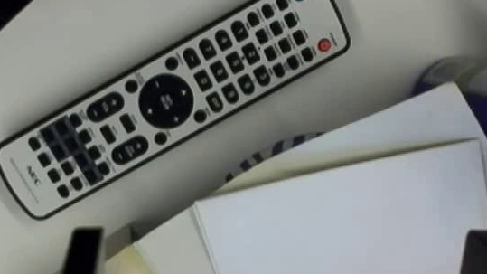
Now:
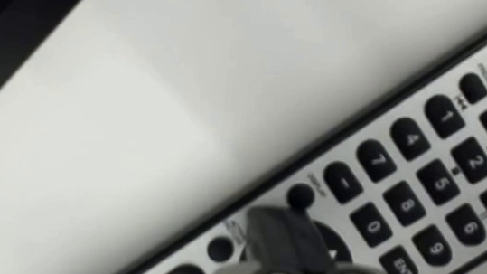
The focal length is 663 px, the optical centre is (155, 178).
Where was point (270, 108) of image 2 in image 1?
[159, 20]
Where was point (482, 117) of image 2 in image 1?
[256, 33]
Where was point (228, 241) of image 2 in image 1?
[135, 83]
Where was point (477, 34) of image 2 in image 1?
out of view
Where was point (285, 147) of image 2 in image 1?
[165, 41]
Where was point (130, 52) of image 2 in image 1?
out of view
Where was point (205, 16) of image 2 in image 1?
out of view
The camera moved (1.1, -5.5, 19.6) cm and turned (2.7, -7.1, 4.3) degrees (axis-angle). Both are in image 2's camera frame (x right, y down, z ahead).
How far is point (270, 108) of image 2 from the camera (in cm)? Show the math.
In image 1: (159, 20)
Lens distortion: small
Corrected for the turn = (159, 20) rotated by (-2.7, 7.1, -4.3) degrees = (230, 49)
Disparity in y = 49 - 108 = -59 px
Pixels from centre = 49 - 178 = -129 px
Depth = (focal length * move down - pixels from centre * move ahead) / disparity = (663 * (-5.5) - (-129) * 19.6) / (-59) = (-3646.5 - (-2528.4)) / (-59) = -1118.1 / (-59) = 19.0 cm
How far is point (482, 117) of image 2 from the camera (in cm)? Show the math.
In image 1: (256, 33)
Lens distortion: small
Corrected for the turn = (256, 33) rotated by (-2.7, 7.1, -4.3) degrees = (330, 52)
Disparity in x = 330 - 482 = -152 px
Pixels from centre = 330 - 155 = 175 px
Depth = (focal length * move right - pixels from centre * move ahead) / disparity = (663 * 1.1 - 175 * 19.6) / (-152) = (729.3 - 3430) / (-152) = -2700.7 / (-152) = 17.8 cm
